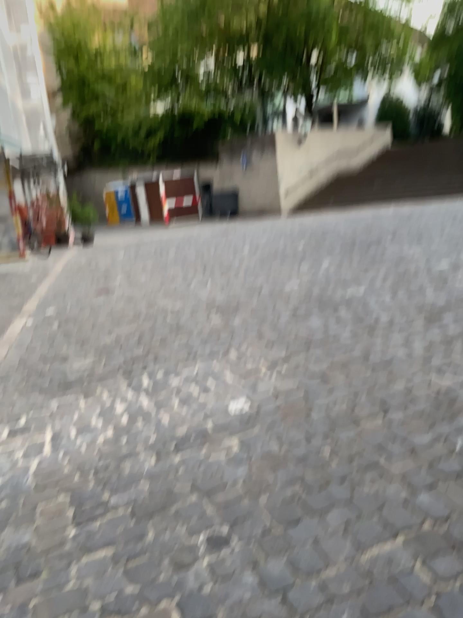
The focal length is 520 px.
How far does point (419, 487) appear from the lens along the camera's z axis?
85.1 inches

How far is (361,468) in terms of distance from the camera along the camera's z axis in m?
2.34

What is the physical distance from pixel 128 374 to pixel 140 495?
175 cm

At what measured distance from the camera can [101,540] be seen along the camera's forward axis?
2156 millimetres

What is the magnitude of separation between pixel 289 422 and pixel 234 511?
0.75 m

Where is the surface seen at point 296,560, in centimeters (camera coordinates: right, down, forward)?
(23, 92, 188)

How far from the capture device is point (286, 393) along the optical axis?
3.21 meters

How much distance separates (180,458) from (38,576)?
86 cm

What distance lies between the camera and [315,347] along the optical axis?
4.07 m

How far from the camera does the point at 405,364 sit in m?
3.40

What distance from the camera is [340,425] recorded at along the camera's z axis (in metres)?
2.73

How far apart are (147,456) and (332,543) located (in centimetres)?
116

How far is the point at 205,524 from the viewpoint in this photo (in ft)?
7.09

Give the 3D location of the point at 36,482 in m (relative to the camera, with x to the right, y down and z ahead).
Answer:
(-1.01, 0.90, 2.65)

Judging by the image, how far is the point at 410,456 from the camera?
2.38 m

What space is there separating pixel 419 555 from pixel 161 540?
0.99 metres

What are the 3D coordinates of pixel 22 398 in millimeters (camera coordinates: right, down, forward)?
(-1570, 678, 3861)

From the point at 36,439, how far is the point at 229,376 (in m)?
1.31
